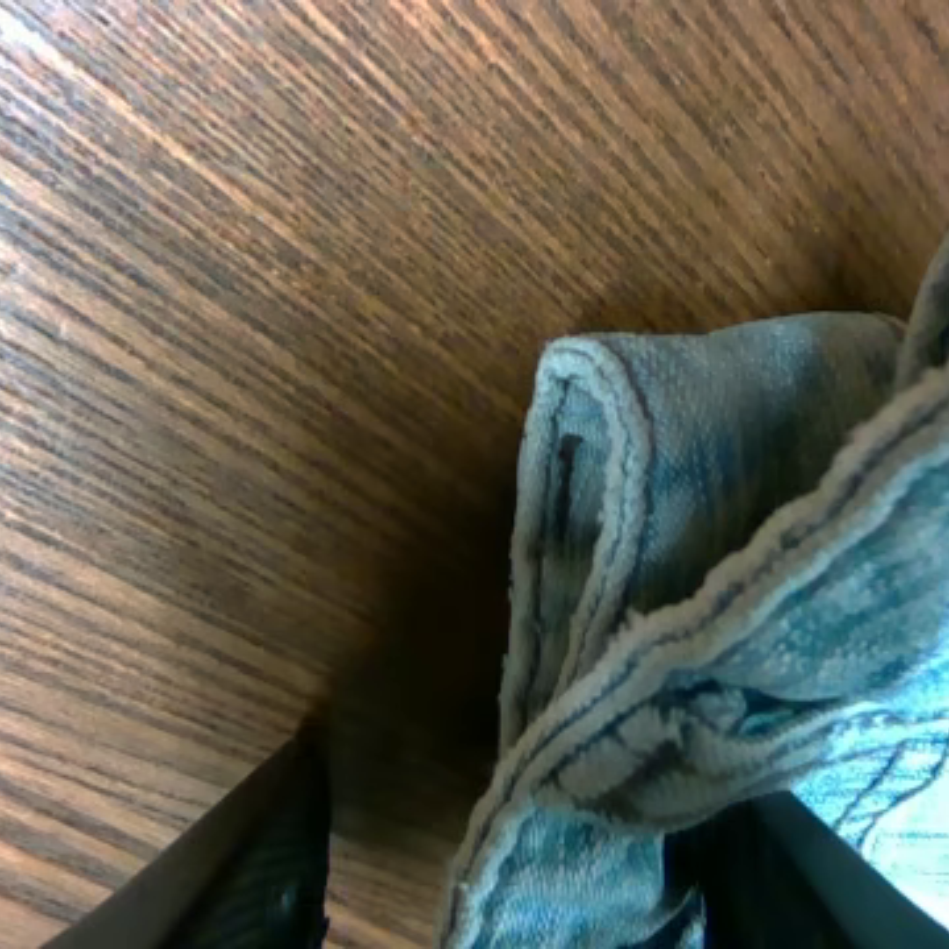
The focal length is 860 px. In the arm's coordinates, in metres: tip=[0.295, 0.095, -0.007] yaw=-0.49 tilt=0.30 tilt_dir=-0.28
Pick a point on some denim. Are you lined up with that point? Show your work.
Denim: at (934, 570)
Spot straight below the gripper: (510, 778)
Offset right in the image ≈ 0.027 m
Offset up in the image ≈ 0.036 m
Image right, in the arm's axes = (cos(yaw), sin(yaw)) = (cos(-0.49), sin(-0.49)) = (0.882, -0.471)
Image up, in the arm's axes = (-sin(yaw), cos(yaw)) = (0.471, 0.882)
Move = offset right · image right + offset up · image up = 0.027 · (0.882, -0.471) + 0.036 · (0.471, 0.882) = (0.041, 0.019) m
New position = tip + move = (0.295, 0.095) + (0.041, 0.019) = (0.336, 0.114) m
Distance to move = √(0.041² + 0.019²) = 0.045 m
Lined up (within 0.02 m)? 0.045 ≥ 0.02, so no
